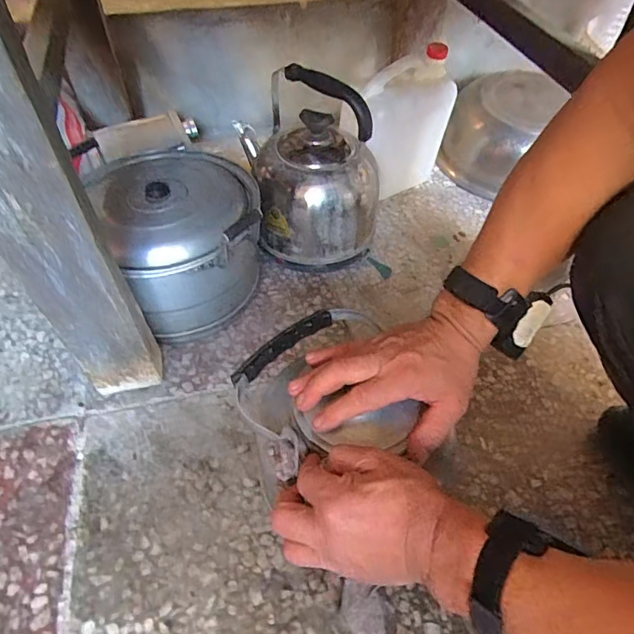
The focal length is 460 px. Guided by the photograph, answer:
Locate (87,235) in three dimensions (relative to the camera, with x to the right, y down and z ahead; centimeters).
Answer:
(-21.9, -7.7, 44.1)

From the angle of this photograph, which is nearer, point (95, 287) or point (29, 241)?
point (29, 241)

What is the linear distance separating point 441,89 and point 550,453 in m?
0.651

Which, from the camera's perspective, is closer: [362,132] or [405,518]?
[405,518]

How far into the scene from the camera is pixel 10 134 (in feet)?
1.163

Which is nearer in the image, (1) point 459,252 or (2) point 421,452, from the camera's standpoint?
(2) point 421,452

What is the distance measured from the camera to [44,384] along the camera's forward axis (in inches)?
26.43

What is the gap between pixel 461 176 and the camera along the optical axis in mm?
1041

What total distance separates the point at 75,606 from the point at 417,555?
1.290 ft

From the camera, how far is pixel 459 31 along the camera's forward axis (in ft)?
3.418

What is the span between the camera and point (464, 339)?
0.433 meters

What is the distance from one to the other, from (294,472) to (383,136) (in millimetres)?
651

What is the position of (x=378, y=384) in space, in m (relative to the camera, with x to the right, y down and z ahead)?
(0.056, 0.062, 0.424)

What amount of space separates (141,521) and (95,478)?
0.285 feet

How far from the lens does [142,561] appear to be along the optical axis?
20.47 inches

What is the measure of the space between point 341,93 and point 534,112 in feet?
1.762

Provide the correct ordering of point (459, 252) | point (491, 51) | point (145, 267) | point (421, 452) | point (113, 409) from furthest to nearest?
point (491, 51) > point (459, 252) > point (113, 409) > point (145, 267) > point (421, 452)

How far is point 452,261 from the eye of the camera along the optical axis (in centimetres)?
85.7

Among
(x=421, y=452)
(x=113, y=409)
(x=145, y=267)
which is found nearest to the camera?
(x=421, y=452)

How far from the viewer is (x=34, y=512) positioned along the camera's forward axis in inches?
21.72

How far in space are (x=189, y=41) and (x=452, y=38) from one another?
0.584 meters

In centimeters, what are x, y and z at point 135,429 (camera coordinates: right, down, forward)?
(-24.8, 15.3, 63.2)

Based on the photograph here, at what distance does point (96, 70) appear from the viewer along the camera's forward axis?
2.736 feet
